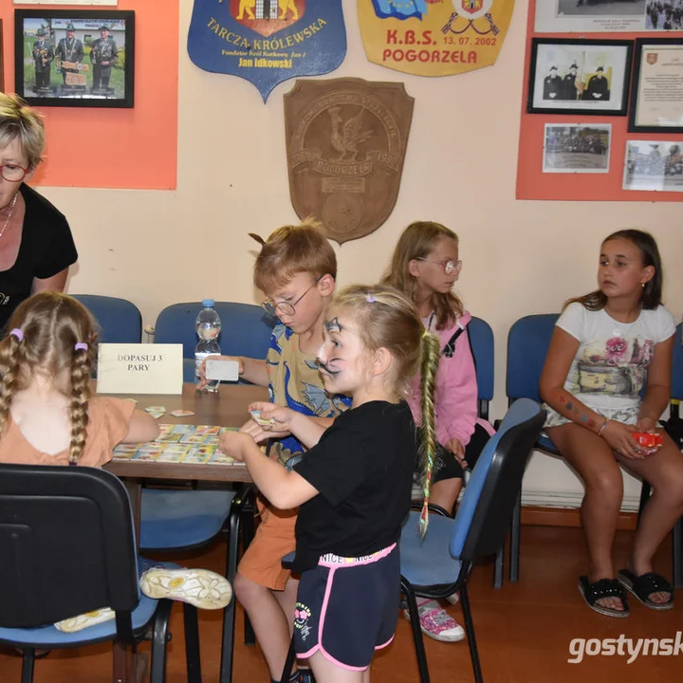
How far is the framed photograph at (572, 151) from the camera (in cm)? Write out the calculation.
Endpoints: (543, 147), (610, 147)
True size ≈ 29.8 cm
Size in pixels = 610 − 543 = 67 px
Focal length ≈ 840 px
Depth = focal length × true size ÷ size in pixels = 840 × 29.8 ÷ 67 = 373.6 cm
